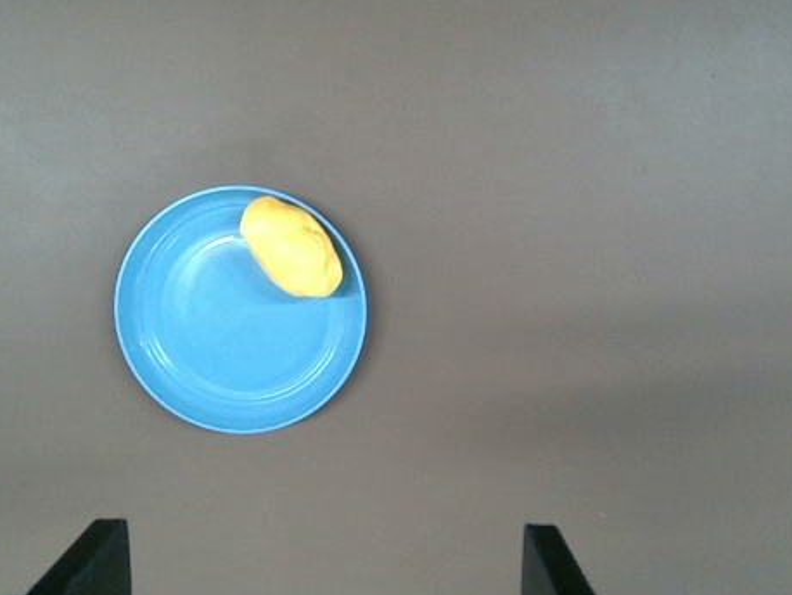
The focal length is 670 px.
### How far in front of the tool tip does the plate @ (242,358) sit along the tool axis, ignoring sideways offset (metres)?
0.383 metres.

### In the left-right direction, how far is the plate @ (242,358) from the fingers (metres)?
Probably 0.095 metres to the left.

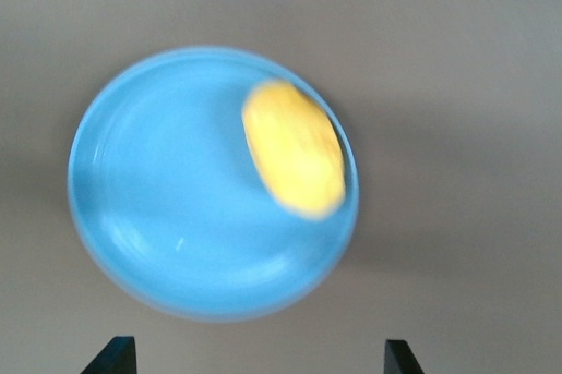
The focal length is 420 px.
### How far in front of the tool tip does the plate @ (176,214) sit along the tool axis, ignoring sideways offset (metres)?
0.150 metres.

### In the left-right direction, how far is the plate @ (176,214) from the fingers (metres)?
Probably 0.072 metres to the left.

